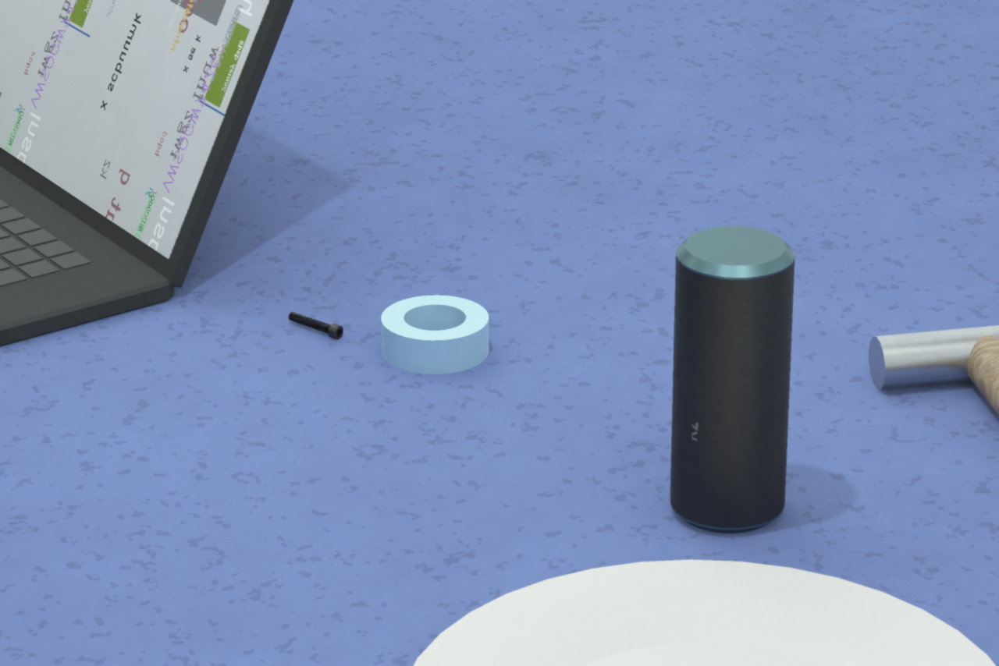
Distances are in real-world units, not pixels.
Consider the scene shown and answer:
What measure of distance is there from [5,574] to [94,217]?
1.209 feet

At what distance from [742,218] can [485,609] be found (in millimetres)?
485

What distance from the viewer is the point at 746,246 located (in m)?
1.462

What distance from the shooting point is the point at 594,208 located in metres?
1.846

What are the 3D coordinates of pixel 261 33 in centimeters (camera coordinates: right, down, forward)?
(-12.4, -15.6, 171.0)

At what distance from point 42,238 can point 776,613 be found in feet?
1.786

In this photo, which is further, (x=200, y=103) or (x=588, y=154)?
(x=588, y=154)

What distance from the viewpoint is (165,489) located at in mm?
1539

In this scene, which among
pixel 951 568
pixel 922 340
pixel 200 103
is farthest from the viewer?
pixel 200 103

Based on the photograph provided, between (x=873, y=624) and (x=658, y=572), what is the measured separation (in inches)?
3.93

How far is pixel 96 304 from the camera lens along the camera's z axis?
170.4 cm

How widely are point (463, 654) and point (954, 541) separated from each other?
25.4 centimetres

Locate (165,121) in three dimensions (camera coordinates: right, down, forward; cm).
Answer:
(-17.9, -11.4, 175.8)

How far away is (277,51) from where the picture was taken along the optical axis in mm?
2080

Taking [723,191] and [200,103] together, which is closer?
[200,103]

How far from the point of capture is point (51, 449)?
157.6cm

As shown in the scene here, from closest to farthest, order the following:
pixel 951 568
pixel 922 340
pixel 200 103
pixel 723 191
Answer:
pixel 951 568
pixel 922 340
pixel 200 103
pixel 723 191

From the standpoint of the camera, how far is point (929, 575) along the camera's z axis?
1.463 m

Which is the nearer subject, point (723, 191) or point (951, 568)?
point (951, 568)

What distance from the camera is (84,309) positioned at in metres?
1.701

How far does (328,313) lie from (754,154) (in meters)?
0.327

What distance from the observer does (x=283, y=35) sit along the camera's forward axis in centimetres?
210.6

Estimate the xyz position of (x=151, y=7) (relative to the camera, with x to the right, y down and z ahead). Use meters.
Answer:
(-0.190, -0.178, 1.790)
